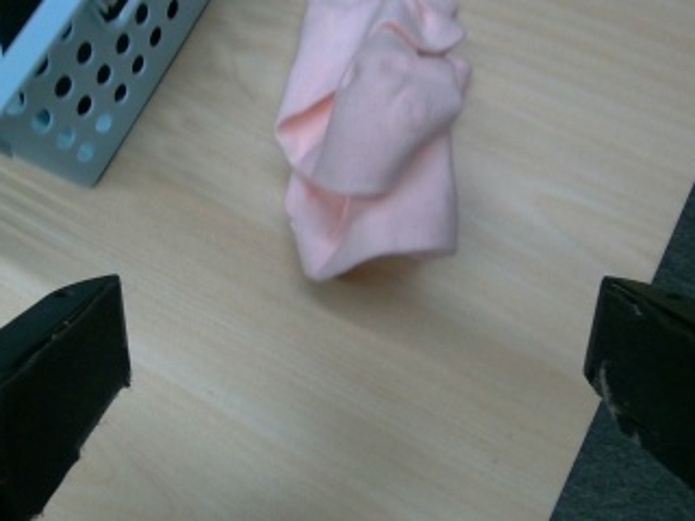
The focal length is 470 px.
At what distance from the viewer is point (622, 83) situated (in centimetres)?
22.2

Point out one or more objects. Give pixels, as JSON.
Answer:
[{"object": "crumpled pink cloth roll", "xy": [376, 131]}]

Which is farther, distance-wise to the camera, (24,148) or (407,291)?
(407,291)

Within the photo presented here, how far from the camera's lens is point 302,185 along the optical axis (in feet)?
0.669

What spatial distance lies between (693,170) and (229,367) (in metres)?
0.220

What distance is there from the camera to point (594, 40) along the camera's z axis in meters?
0.225

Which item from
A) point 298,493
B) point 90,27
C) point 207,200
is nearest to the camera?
point 90,27

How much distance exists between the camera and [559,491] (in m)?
0.194

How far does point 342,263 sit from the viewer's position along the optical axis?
19.0 centimetres

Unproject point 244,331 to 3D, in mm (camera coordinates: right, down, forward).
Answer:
(-46, 31, 206)

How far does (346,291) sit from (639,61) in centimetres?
17.0

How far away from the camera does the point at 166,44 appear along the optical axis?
21.3cm

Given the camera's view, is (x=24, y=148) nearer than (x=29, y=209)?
Yes

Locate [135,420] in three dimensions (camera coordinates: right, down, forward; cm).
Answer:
(-9.3, 7.0, 20.0)

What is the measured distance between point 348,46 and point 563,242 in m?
0.127

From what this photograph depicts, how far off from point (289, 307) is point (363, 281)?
0.035 metres

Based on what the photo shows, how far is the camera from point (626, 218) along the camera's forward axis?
0.213 m

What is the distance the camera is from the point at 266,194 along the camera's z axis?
0.216 metres
